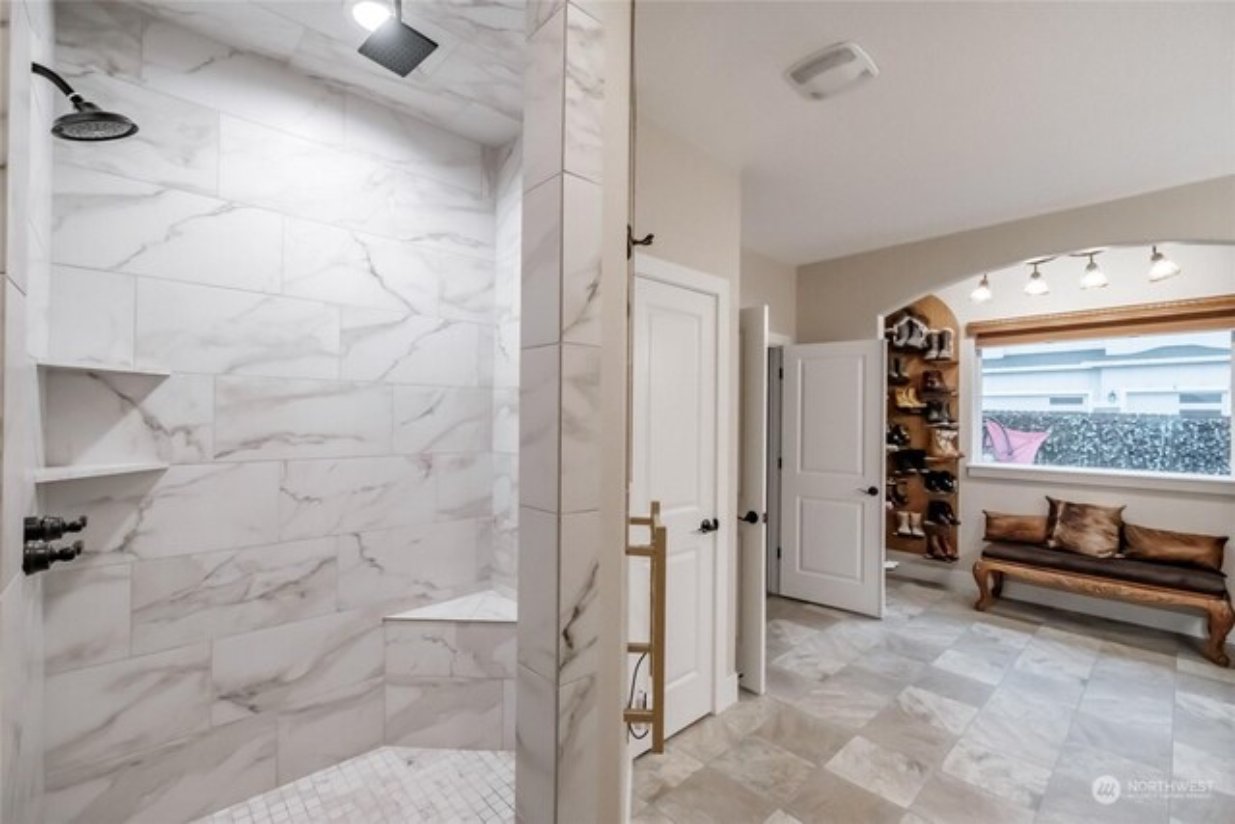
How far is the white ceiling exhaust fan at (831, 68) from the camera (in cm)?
200.2
